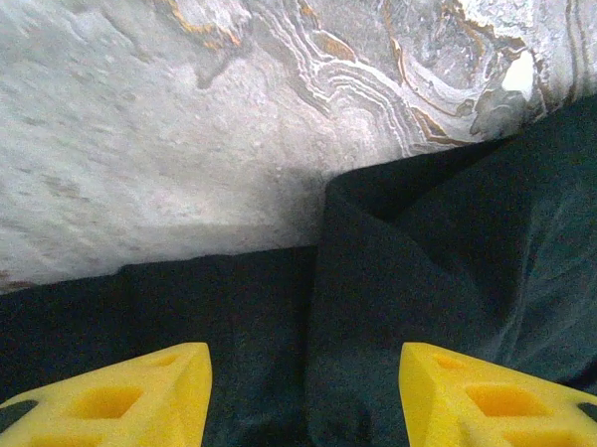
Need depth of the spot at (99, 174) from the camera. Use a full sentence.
Along the camera's viewing axis, the spot at (99, 174) is 10 centimetres out.
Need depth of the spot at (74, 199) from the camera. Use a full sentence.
Along the camera's viewing axis, the spot at (74, 199) is 10 centimetres out.
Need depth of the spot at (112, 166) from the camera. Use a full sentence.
Along the camera's viewing axis, the spot at (112, 166) is 10 centimetres out.
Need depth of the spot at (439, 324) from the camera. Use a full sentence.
Along the camera's viewing axis, the spot at (439, 324) is 11 centimetres out.
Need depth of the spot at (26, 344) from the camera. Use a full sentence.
Along the camera's viewing axis, the spot at (26, 344) is 9 centimetres out.
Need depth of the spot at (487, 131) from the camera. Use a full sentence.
Along the camera's viewing axis, the spot at (487, 131) is 16 centimetres out.
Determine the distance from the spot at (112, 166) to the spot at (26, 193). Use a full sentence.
The straight-line distance between the spot at (112, 166) and the spot at (26, 193) is 2 centimetres.
